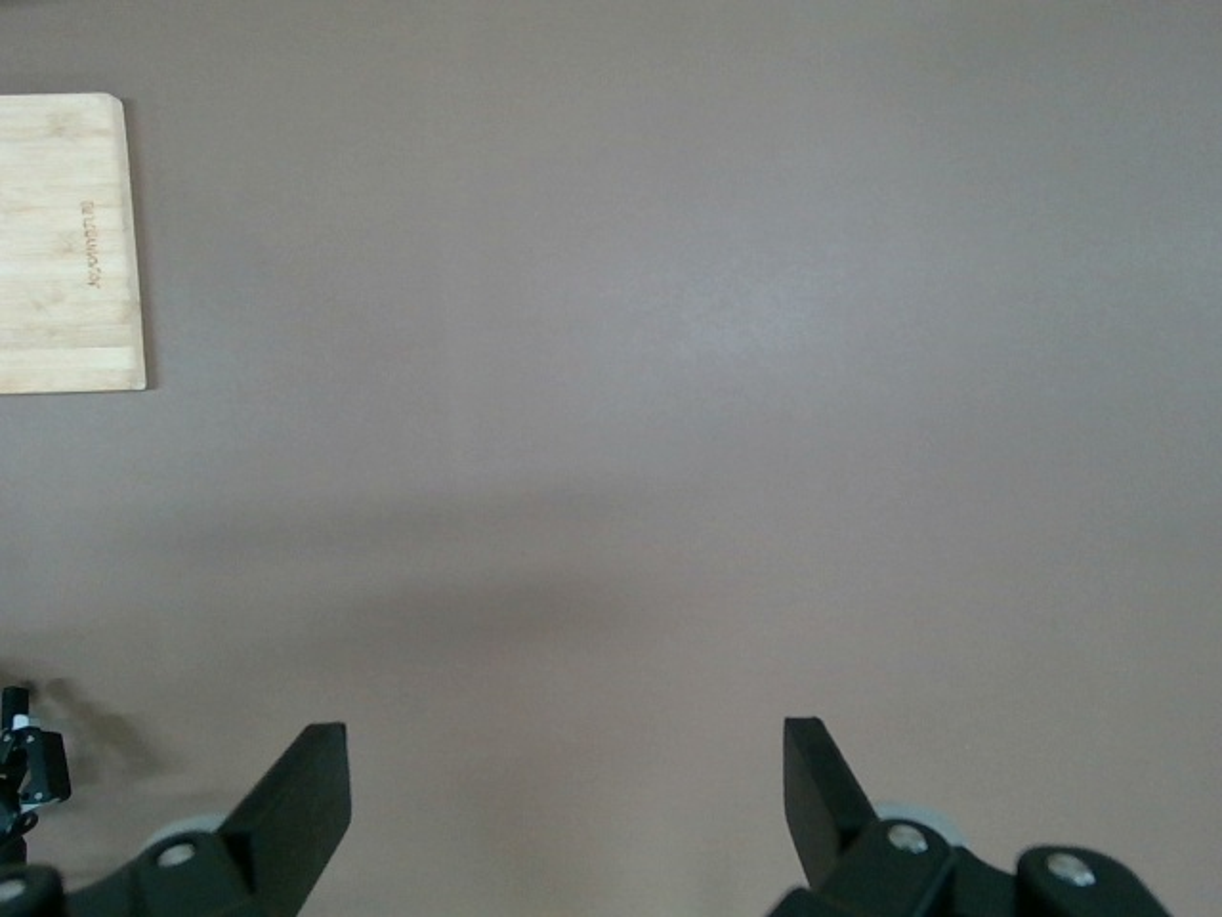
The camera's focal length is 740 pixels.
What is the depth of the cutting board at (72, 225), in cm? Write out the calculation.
Physical size ≈ 23.9 cm
Edge pixels: (72, 94), (72, 390)
Size in the image = 390 − 94 = 296 px
Depth = focal length × physical size / size in the image = 740 × 23.9 / 296 = 59.8 cm
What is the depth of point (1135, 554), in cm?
63.0
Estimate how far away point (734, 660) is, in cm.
64.5
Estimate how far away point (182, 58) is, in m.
0.602
